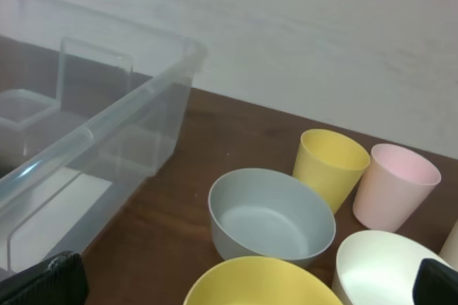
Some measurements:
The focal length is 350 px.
**If I'm looking through this camera, how far away is the pink cup at (400,180)? Report lengths in mm.**
Approx. 342 millimetres.

**I'm wondering whether the yellow cup at (317,174) is less wide than 40 millimetres. (yes/no)**
No.

